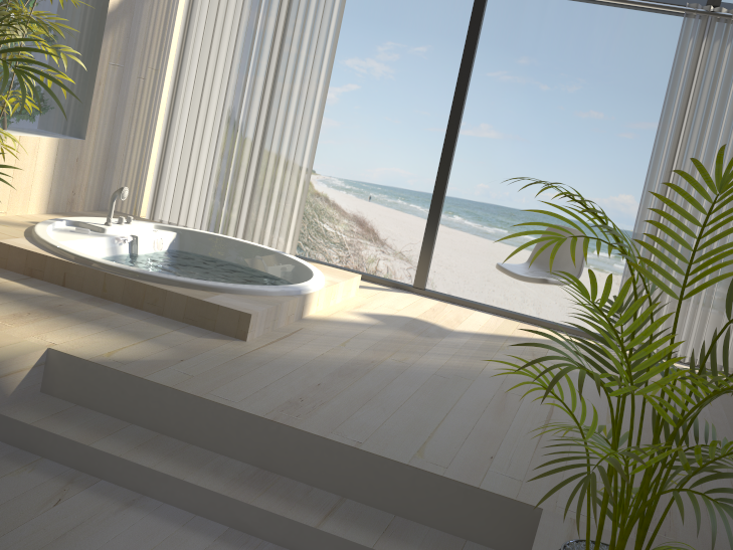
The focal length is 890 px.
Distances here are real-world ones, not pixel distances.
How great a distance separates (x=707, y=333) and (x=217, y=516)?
359 cm

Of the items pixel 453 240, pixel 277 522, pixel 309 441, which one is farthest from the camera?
pixel 453 240

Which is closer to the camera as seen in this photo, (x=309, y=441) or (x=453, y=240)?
(x=309, y=441)

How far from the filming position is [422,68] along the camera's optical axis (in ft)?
51.3

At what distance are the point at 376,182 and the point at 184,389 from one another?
42.6 feet

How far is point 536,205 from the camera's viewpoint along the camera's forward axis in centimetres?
1578

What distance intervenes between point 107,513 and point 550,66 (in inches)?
551

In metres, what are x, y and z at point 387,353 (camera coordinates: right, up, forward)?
(0.10, -0.37, 4.26)

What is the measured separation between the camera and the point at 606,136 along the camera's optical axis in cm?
1534

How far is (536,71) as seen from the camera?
1548 cm

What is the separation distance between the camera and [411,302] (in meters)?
5.64

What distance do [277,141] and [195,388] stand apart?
3.12 metres

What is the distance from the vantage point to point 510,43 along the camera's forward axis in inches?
609

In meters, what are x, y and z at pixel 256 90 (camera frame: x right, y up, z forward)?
(-0.75, 1.26, 6.01)

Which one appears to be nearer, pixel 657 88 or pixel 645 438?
pixel 645 438

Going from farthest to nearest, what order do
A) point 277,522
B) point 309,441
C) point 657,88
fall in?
point 657,88
point 309,441
point 277,522

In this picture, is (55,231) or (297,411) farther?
(55,231)

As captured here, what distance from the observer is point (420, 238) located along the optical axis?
1614 centimetres

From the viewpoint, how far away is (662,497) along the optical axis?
3152 mm

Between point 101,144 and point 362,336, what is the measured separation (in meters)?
2.35

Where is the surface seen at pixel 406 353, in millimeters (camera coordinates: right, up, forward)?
(192, -374, 4339)

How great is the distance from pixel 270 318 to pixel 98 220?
166 cm

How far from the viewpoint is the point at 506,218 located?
15.9 m
